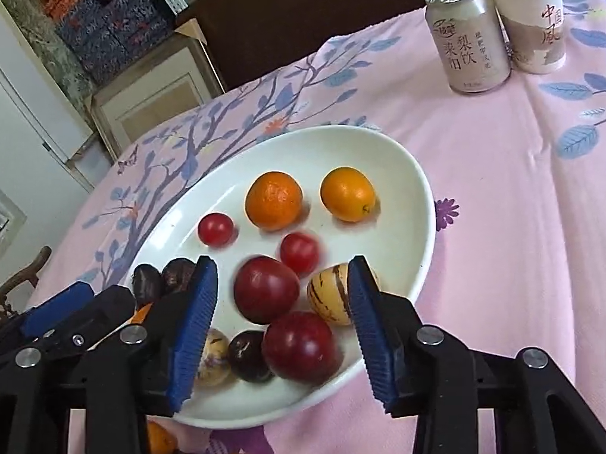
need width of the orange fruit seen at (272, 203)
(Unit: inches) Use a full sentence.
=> To grasp the orange fruit seen at (272, 203), the gripper must open about 1.7 inches.
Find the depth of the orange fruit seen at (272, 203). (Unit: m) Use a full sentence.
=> The z-distance from the camera to the orange fruit seen at (272, 203) is 0.270 metres.
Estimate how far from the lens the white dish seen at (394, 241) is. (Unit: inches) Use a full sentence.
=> From the viewpoint of this photo, the white dish seen at (394, 241) is 8.6 inches away.
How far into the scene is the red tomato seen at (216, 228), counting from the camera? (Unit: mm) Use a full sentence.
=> The red tomato seen at (216, 228) lies at roughly 302 millimetres from the camera.
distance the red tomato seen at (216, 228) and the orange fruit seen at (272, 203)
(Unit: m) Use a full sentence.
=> As the crow flies, the red tomato seen at (216, 228) to the orange fruit seen at (272, 203) is 0.063 metres.
